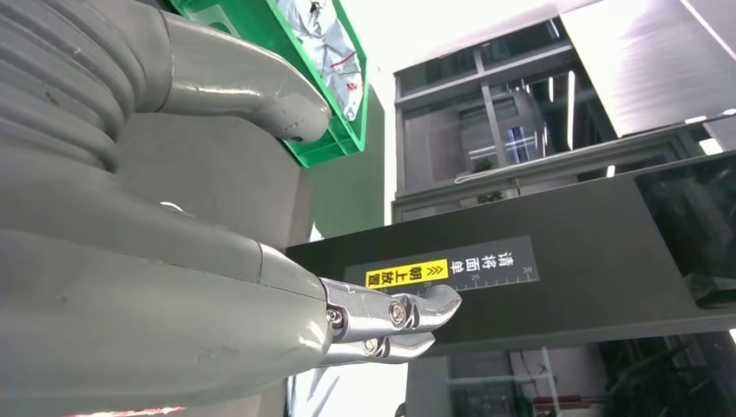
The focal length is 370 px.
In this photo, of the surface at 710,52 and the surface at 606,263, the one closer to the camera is the surface at 606,263.
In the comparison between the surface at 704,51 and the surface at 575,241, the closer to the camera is the surface at 575,241.
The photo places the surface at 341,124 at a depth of 49 centimeters.
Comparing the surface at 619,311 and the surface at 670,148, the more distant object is the surface at 670,148.
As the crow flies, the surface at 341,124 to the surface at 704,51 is 287 centimeters.
